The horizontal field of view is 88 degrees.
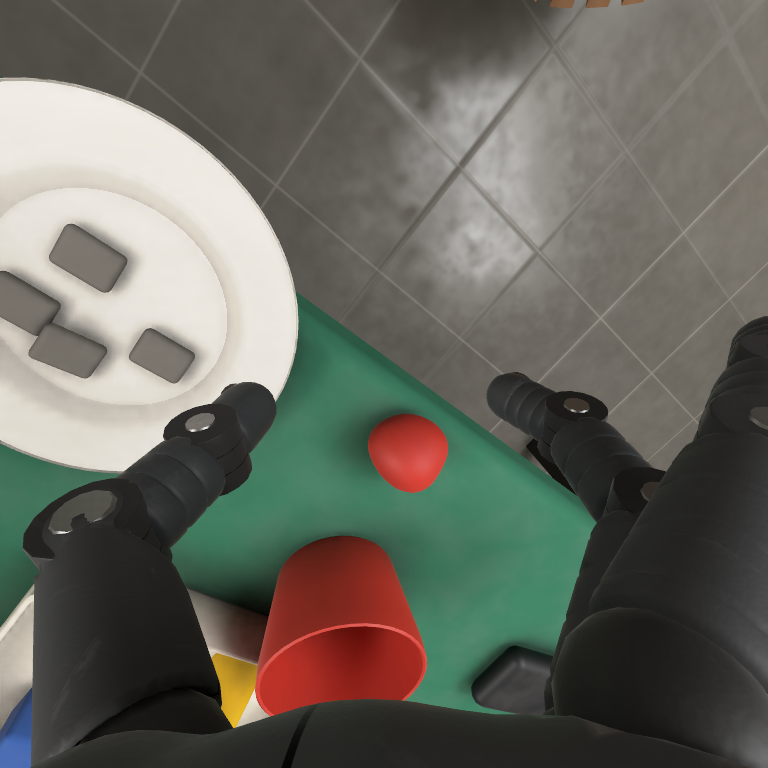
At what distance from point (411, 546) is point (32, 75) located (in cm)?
106.0

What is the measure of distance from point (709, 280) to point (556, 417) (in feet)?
4.707

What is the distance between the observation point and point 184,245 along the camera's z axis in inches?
7.92

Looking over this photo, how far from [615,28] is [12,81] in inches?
45.71

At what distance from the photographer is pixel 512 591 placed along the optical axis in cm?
37.4

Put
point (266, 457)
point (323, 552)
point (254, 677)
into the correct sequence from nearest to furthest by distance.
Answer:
point (266, 457), point (323, 552), point (254, 677)

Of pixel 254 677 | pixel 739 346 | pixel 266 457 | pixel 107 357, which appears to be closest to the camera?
pixel 739 346

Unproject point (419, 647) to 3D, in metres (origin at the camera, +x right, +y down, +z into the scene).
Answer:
(0.023, 0.168, 0.254)

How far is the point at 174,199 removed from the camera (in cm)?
18.4

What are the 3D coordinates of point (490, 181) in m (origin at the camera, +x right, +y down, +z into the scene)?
(0.255, -0.484, 0.953)

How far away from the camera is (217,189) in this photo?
18.3cm

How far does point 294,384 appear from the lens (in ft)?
0.815

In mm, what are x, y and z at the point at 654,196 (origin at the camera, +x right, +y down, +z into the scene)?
(704, -488, 1037)

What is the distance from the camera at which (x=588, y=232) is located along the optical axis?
1048 millimetres

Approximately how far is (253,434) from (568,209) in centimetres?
112.6

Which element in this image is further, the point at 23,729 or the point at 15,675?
the point at 15,675

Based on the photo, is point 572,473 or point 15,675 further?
point 15,675

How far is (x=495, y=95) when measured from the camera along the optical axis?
0.880 metres

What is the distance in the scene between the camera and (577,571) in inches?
14.86

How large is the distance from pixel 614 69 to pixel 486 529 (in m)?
1.093

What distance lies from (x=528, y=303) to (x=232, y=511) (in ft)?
3.335

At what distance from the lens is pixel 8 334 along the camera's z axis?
20.5cm
